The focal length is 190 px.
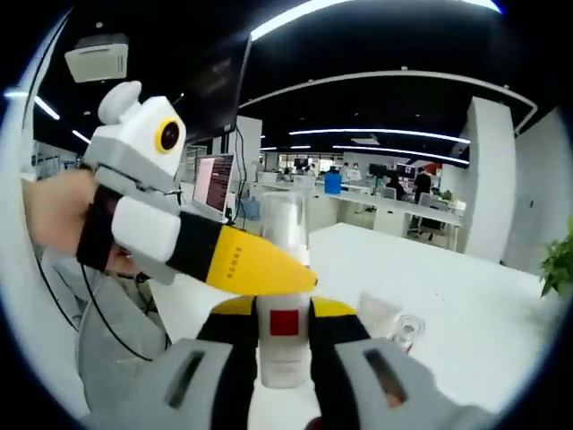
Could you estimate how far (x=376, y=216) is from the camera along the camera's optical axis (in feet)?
7.287

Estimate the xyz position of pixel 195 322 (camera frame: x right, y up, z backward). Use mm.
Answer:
(-198, -238, -331)

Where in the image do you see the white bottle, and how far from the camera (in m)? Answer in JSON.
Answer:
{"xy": [285, 336], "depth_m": 0.087}

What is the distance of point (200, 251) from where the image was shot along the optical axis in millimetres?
70

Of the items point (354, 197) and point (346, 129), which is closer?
point (354, 197)

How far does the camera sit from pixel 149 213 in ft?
0.208

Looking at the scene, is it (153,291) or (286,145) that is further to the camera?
(286,145)

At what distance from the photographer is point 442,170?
3808mm

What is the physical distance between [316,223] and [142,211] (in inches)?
114.18

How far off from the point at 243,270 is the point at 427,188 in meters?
4.273

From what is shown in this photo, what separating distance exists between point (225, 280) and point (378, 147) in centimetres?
599.3

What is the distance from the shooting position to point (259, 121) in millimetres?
4675

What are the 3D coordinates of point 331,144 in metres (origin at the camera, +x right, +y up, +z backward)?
(1.410, 2.104, -5.309)

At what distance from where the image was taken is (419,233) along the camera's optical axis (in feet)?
8.397

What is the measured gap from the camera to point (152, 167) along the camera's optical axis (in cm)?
10.6

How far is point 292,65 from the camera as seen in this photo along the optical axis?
2264mm

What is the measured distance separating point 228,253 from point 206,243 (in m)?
0.010

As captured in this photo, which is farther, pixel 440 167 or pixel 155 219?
pixel 440 167
